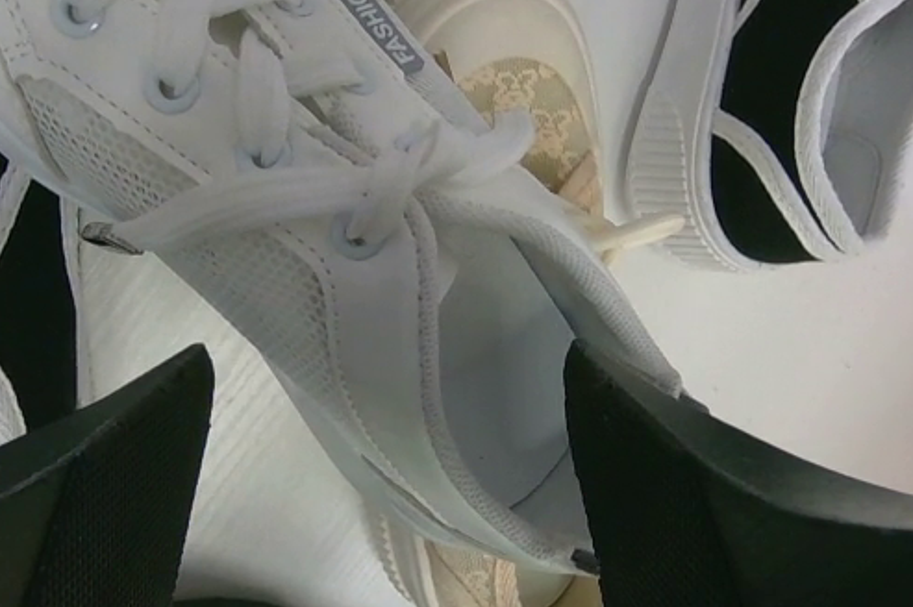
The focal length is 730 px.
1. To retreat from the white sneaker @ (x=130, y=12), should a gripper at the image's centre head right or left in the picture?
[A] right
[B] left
[A]
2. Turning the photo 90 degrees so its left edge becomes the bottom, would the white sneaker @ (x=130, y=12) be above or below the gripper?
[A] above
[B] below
[B]
